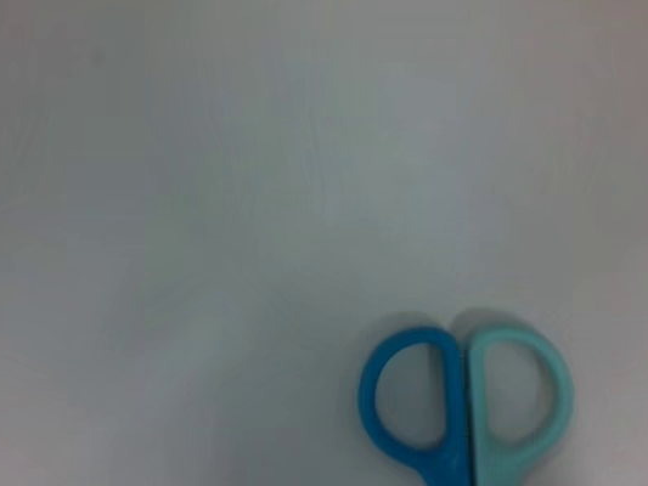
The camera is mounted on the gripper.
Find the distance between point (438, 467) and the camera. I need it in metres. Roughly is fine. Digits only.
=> 0.18
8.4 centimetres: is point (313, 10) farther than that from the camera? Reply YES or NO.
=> YES.
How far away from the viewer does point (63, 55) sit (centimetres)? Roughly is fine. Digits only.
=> 19
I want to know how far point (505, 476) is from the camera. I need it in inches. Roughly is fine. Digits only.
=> 7
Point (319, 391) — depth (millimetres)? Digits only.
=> 188
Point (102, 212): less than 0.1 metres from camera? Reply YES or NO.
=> NO.
